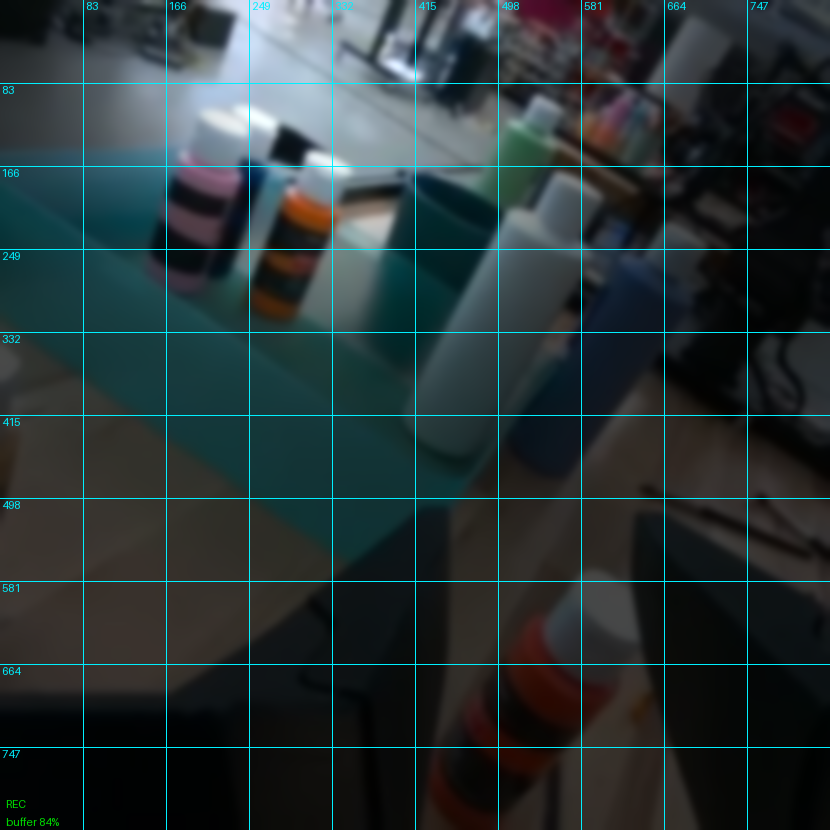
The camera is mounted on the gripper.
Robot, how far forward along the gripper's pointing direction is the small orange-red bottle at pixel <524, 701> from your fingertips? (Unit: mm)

92 millimetres

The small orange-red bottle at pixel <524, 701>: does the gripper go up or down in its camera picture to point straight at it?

down

